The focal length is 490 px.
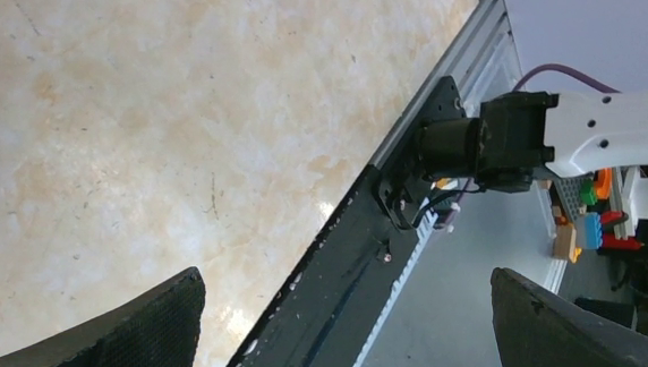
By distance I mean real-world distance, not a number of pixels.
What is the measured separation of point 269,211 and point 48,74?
0.171 m

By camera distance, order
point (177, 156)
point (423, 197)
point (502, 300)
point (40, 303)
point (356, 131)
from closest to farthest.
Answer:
1. point (502, 300)
2. point (40, 303)
3. point (177, 156)
4. point (356, 131)
5. point (423, 197)

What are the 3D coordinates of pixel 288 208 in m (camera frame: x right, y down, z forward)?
(-0.028, 0.021, 0.393)

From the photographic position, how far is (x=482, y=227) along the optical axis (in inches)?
26.15

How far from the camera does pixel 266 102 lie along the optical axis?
1.229 ft

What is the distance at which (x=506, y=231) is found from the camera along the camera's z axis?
2.401 feet

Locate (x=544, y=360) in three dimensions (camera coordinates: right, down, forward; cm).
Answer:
(4.9, 4.0, 10.4)

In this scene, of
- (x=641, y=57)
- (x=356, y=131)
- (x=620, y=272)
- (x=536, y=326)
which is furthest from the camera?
(x=620, y=272)

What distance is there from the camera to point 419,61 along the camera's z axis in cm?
54.1

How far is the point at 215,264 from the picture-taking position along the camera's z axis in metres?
0.340

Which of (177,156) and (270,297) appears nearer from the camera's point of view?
(177,156)

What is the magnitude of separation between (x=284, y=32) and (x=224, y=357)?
24.8cm

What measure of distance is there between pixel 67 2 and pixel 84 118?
0.197ft

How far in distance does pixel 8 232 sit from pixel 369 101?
12.57 inches

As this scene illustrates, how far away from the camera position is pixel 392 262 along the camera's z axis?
0.496 meters

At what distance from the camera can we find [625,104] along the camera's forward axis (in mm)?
372

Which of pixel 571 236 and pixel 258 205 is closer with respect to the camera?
pixel 258 205

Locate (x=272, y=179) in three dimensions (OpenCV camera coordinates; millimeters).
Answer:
(-39, -2, 380)

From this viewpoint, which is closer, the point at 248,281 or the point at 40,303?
the point at 40,303

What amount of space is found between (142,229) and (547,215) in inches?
30.50

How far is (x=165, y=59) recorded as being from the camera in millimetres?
313

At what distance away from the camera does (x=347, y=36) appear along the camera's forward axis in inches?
17.57

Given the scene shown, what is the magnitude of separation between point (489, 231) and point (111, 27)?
55.4 centimetres
